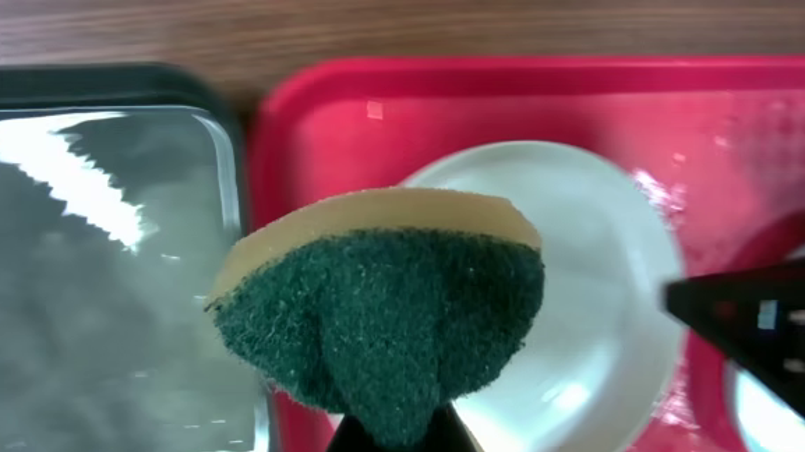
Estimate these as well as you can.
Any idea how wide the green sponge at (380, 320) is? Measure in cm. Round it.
Close to 4cm.
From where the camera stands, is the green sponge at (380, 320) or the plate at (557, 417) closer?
It looks like the green sponge is nearer.
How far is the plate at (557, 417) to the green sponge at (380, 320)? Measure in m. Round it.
~0.22m
